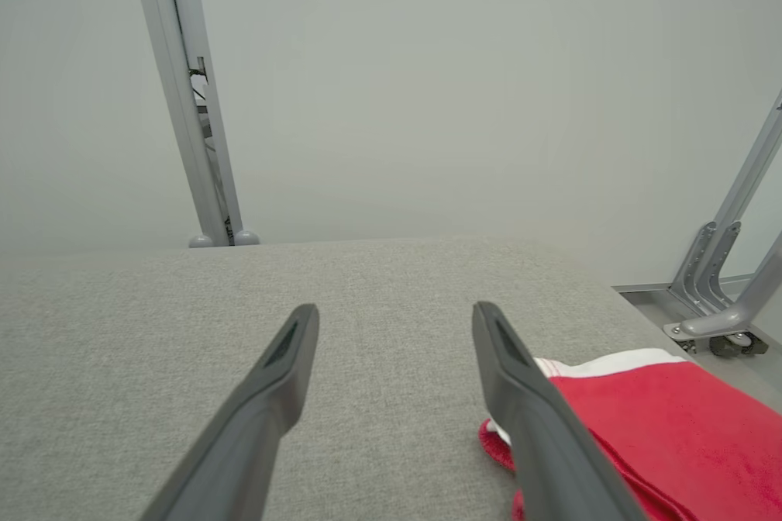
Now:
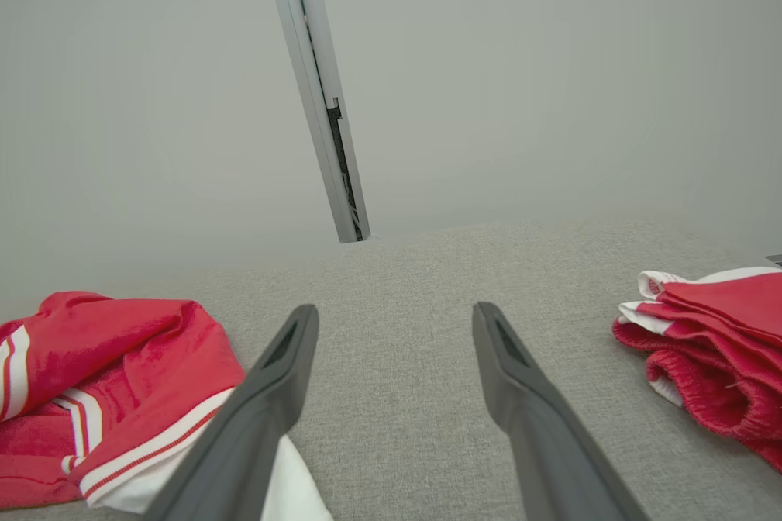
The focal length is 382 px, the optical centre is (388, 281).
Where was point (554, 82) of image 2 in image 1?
[458, 87]
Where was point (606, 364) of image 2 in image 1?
[464, 485]
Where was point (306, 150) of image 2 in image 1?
[159, 118]
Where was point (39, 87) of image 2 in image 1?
out of view
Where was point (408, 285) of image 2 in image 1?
[236, 332]
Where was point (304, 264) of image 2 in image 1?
[105, 282]
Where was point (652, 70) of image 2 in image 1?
[555, 92]
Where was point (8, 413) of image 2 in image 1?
out of view
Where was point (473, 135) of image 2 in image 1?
[368, 131]
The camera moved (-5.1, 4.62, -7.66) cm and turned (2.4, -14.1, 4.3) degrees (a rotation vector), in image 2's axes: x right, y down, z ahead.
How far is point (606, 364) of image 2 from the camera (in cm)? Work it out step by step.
Match in image 1: (464, 485)
Lens distortion: small
Corrected for the turn = (464, 485) rotated by (-2.4, 14.1, -4.3) degrees = (591, 515)
Parallax in y = 515 − 364 = 151 px
Pixels from centre = 515 − 281 = 234 px
Depth = (focal length × move down − pixels from centre × move ahead) ÷ parallax = (382 × 4.62 − 234 × (-7.66)) ÷ 151 = (1764.84 − (-1792.44)) ÷ 151 = 3557.28 ÷ 151 = 23.6 cm
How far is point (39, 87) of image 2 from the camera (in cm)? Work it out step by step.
Match in image 1: out of view, so can't triangulate
Depth ≈ 61.4 cm
